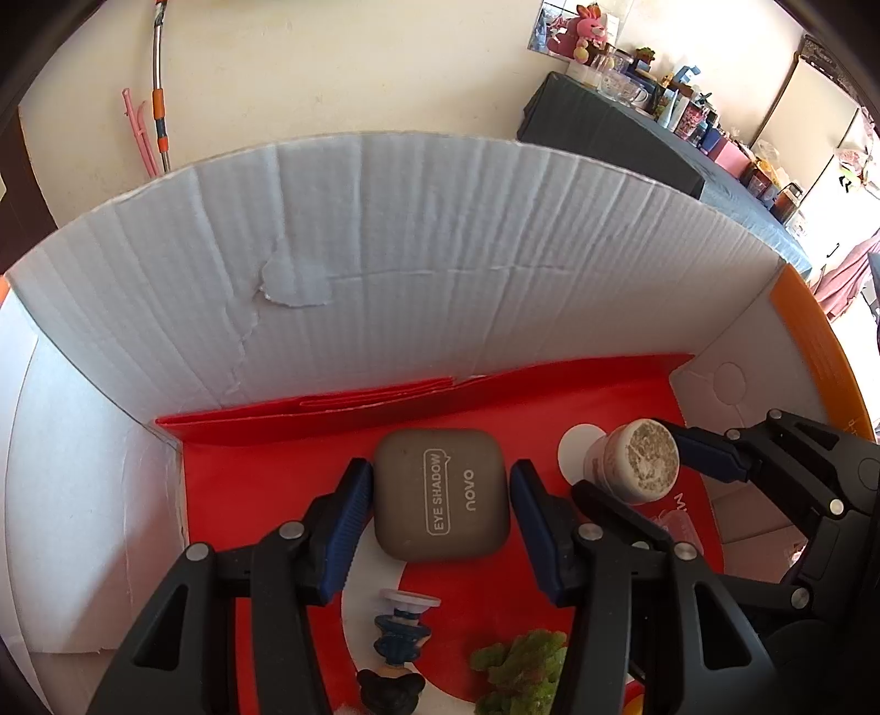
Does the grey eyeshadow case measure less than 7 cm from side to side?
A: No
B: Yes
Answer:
B
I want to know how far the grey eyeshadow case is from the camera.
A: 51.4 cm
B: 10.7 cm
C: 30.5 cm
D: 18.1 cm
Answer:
B
